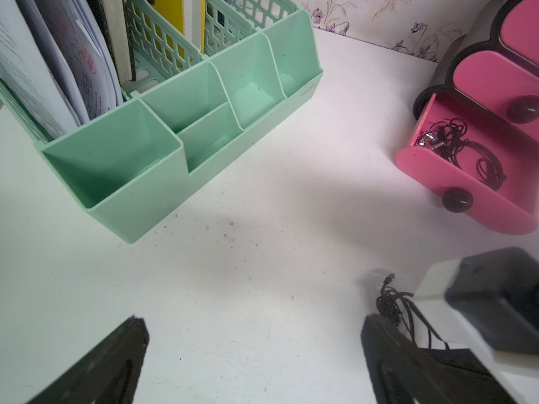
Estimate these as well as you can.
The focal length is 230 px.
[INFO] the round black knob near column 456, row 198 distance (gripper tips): 32.3 cm.
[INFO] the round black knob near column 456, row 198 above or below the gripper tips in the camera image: Above.
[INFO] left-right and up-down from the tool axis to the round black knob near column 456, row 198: Right: 25.4 cm; down: 4.4 cm.
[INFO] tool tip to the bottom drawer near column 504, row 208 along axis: 18.2 cm.
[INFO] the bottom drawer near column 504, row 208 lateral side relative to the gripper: Right.
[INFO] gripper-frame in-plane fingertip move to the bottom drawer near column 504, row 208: Right: 30.4 cm; down: 5.1 cm.
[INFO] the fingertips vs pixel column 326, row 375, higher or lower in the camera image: Higher.
